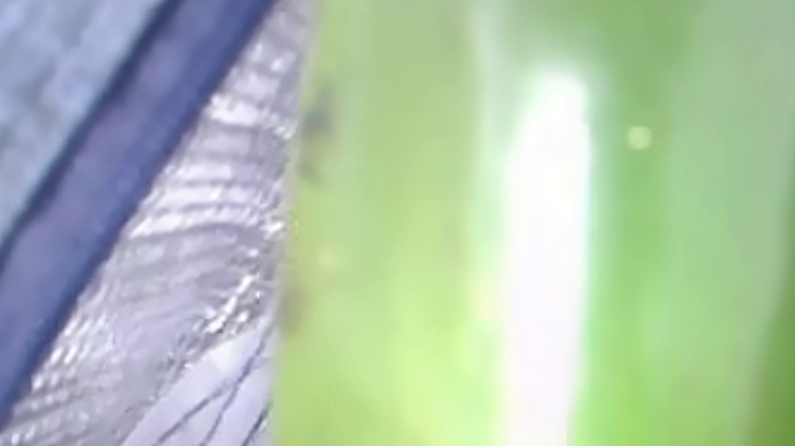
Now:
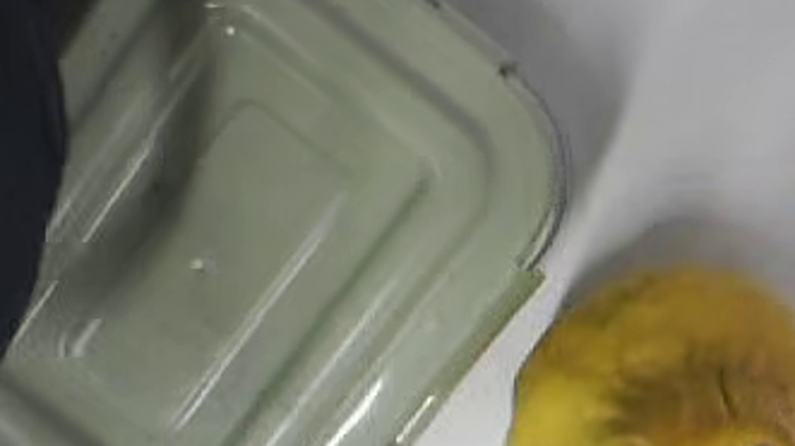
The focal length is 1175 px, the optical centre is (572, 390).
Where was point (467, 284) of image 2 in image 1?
out of view
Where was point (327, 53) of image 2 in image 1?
out of view
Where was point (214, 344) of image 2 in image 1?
out of view
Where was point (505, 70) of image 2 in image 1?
out of view
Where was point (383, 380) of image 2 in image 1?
out of view
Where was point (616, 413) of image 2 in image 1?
out of view
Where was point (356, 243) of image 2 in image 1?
out of view
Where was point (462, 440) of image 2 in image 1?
out of view
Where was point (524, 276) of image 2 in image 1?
out of view
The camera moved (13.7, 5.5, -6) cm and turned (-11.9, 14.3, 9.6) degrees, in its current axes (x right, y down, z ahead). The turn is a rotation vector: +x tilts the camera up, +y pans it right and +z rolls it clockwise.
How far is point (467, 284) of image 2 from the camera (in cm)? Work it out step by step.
Match in image 1: out of view, so can't triangulate
Estimated depth ≈ 25.5 cm
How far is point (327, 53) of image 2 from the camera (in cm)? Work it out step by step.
Match in image 1: out of view, so can't triangulate
Estimated depth ≈ 24.2 cm
